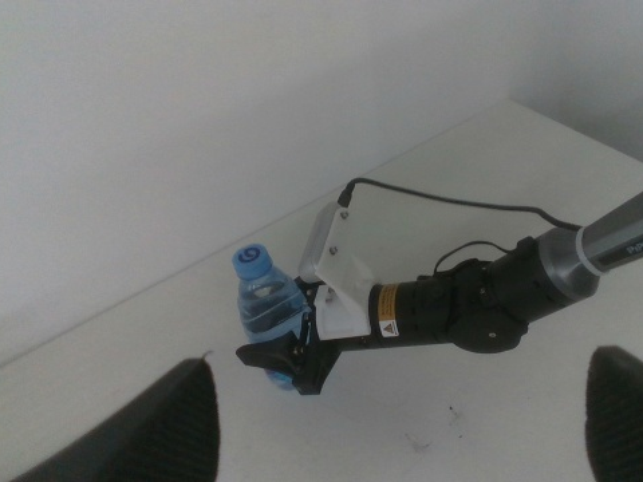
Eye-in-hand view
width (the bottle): 5.1 centimeters.
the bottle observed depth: 51.9 centimeters.
